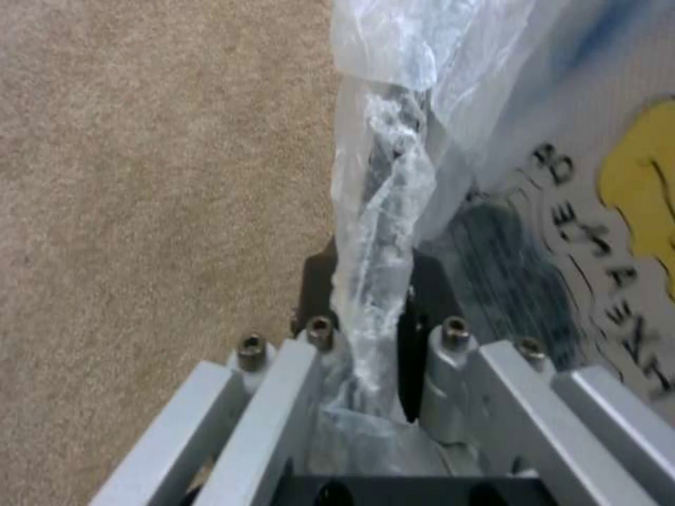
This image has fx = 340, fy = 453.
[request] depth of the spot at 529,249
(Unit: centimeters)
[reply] about 29.3 centimeters
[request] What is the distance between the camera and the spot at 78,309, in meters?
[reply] about 0.299 meters
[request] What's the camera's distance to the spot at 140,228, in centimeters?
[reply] about 31.4 centimeters
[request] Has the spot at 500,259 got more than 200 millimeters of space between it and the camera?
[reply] yes
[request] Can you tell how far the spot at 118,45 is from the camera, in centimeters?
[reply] about 33.8 centimeters
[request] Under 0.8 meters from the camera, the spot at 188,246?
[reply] yes
